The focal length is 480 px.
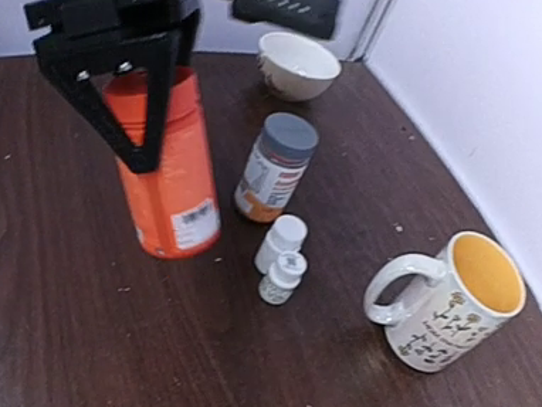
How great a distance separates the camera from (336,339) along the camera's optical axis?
43.4 cm

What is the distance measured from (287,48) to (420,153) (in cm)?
25.0

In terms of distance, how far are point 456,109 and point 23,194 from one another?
0.630 metres

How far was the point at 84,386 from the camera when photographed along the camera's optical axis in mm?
327

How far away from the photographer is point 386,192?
0.609 metres

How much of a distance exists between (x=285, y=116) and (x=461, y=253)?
0.206 meters

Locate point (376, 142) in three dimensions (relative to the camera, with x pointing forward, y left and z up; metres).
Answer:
(0.681, -0.152, 0.089)

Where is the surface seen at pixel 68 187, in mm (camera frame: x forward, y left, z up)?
(448, 199, 18)

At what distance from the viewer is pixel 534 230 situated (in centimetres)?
61.2

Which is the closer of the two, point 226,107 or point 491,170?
point 226,107

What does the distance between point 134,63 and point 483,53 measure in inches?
24.56

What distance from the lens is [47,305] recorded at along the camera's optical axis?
0.360m

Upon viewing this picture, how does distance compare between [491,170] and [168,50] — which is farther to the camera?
[491,170]

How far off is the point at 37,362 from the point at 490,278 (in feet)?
1.311

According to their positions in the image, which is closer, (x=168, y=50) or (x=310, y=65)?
(x=168, y=50)

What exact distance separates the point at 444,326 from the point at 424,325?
0.81 inches

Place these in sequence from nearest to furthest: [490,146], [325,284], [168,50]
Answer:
[168,50], [325,284], [490,146]

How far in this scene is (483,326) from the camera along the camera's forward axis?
36.8 cm

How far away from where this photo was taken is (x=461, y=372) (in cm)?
45.6

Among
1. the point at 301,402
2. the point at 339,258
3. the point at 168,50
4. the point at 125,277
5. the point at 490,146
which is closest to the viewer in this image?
the point at 168,50

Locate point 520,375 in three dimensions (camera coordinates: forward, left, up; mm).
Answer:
(481, -292, -189)

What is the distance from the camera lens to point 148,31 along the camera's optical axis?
0.213 meters

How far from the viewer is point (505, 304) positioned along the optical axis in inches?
15.37
